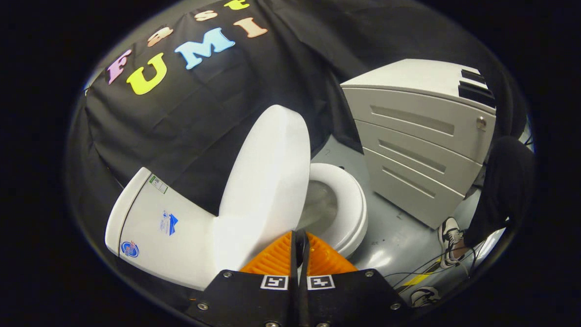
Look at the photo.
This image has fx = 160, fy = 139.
The depth of the grey floor @ x=400, y=239 is 433 mm.
The distance from the camera to pixel x=208, y=103 is 809 mm.
Along the camera's viewing axis, the grey drawer cabinet @ x=420, y=136 is 243 mm out.
The camera's distance to pixel x=333, y=93 is greater than its distance to pixel x=170, y=128 by 239 mm.
Checking pixel x=324, y=102 against pixel x=333, y=273, the farther from the camera turns out to be pixel x=324, y=102.
The camera sees pixel x=280, y=262 at a depth of 86 mm.
The z-distance from the camera to pixel x=341, y=160 is 934 mm.
